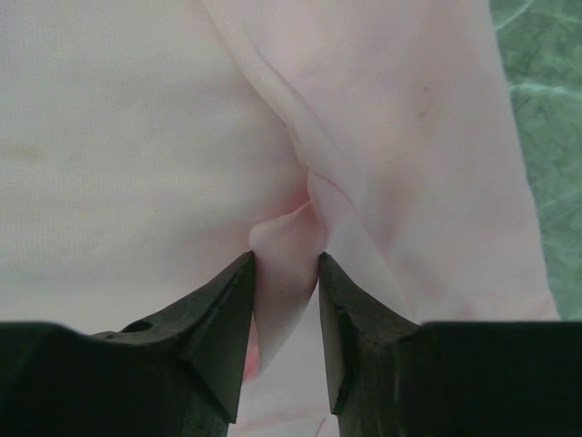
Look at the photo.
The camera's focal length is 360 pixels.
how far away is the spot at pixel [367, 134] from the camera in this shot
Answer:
15.8 cm
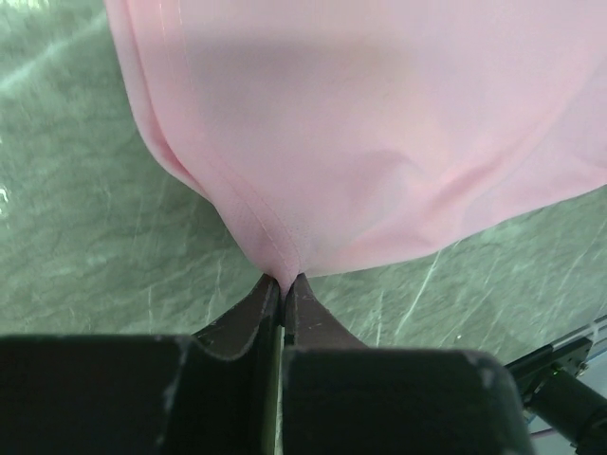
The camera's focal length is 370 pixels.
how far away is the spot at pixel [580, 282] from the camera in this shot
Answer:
40.7 cm
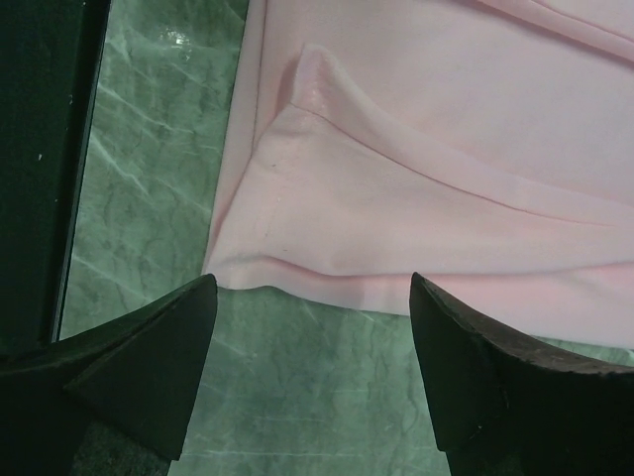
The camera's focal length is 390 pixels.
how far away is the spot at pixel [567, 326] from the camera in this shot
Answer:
23.3 cm
